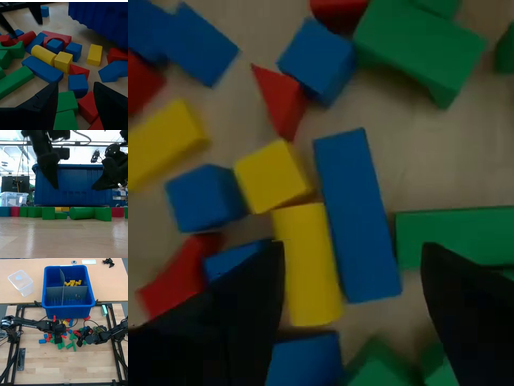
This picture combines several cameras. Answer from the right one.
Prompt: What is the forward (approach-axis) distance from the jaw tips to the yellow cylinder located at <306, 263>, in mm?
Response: about 55 mm

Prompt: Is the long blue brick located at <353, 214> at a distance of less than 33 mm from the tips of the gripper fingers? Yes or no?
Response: no

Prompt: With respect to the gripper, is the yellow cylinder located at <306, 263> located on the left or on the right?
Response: left

